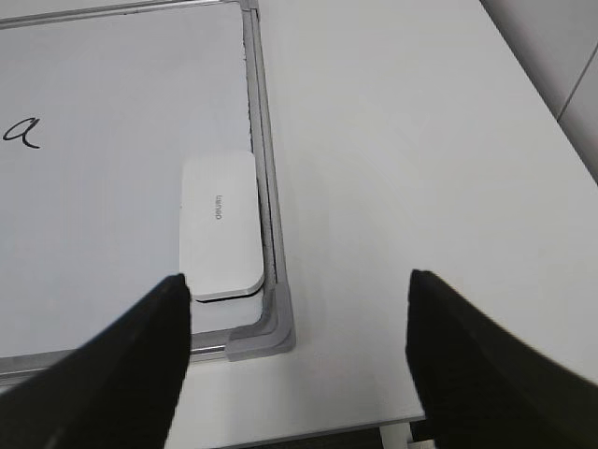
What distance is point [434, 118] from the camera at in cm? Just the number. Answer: 44.4
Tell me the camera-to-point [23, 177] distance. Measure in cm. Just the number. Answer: 42.1
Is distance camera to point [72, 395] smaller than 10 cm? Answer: Yep
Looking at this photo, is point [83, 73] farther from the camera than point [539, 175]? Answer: Yep
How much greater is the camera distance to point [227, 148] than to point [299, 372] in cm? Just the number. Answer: 11.4
